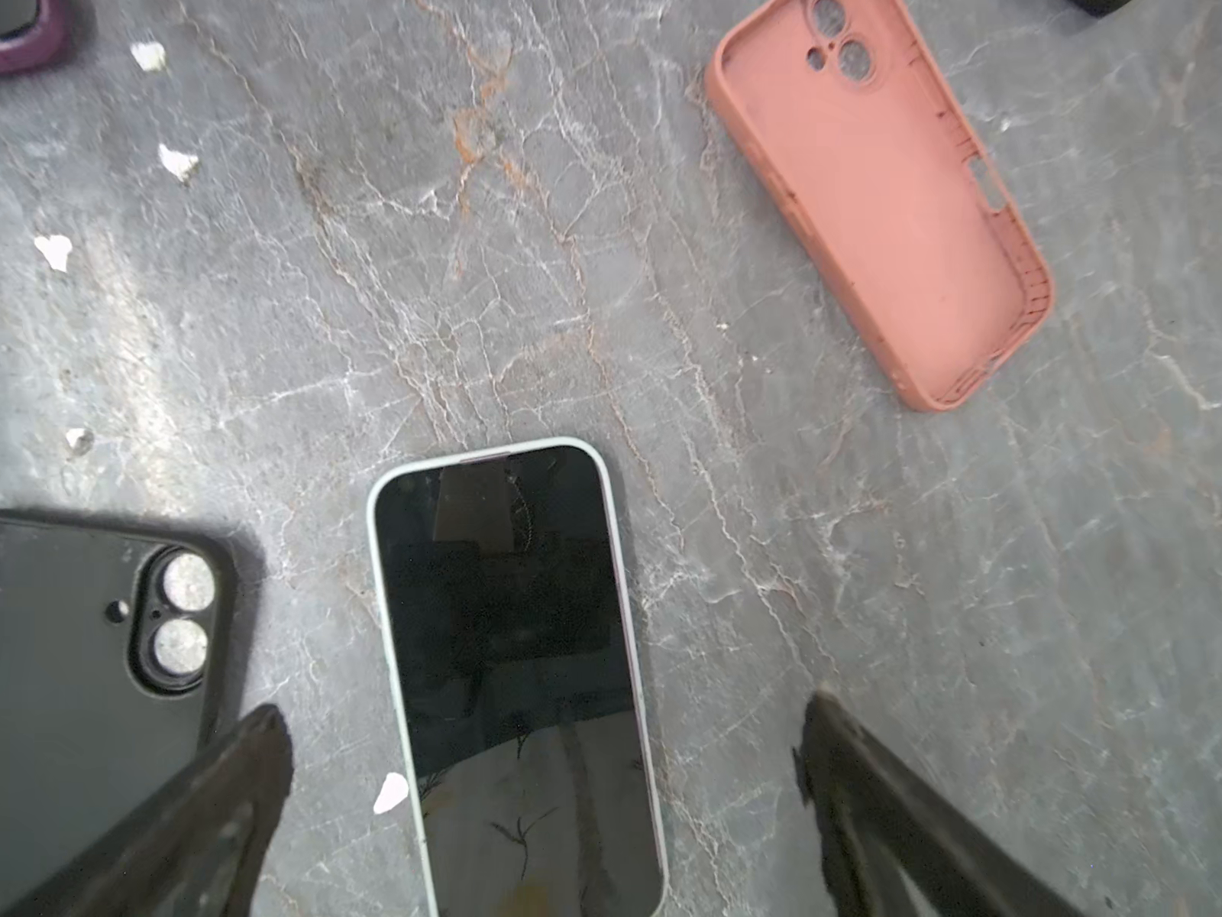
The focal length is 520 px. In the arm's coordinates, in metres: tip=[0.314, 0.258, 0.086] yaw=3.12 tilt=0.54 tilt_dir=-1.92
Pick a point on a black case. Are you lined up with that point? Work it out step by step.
Black case: pixel (52, 675)
Spot straight below the gripper: (493, 621)
Offset right in the picture ≈ -0.122 m
Offset up in the picture ≈ -0.009 m
Picture right, in the arm's axes = (cos(yaw), sin(yaw)) = (cos(3.12), sin(3.12)) = (-1.000, 0.022)
Picture up, in the arm's axes = (-sin(yaw), cos(yaw)) = (-0.022, -1.000)
Move = offset right * picture right + offset up * picture up = -0.122 * (-1.000, 0.022) + (-0.009) * (-0.022, -1.000) = (0.122, 0.006) m
Target = tip + move = (0.314, 0.258) + (0.122, 0.006) = (0.436, 0.264) m
Length of the move = sqrt(0.122^2 + 0.006^2) = 0.122 m
Lined up (within 0.02 m)? 0.122 >= 0.02, so no
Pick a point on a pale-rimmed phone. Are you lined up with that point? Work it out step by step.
Pale-rimmed phone: pixel (505, 620)
Spot straight below the gripper: (493, 621)
Offset right in the picture ≈ 0.004 m
Offset up in the picture ≈ 0.000 m
Picture right, in the arm's axes = (cos(yaw), sin(yaw)) = (cos(3.12), sin(3.12)) = (-1.000, 0.022)
Picture up, in the arm's axes = (-sin(yaw), cos(yaw)) = (-0.022, -1.000)
Move = offset right * picture right + offset up * picture up = 0.004 * (-1.000, 0.022) + 0.000 * (-0.022, -1.000) = (-0.004, 0.000) m
Target = tip + move = (0.314, 0.258) + (-0.004, 0.000) = (0.310, 0.258) m
Length of the move = sqrt((-0.004)^2 + 0.000^2) = 0.004 m
Lined up (within 0.02 m)? 0.004 < 0.02, so yes
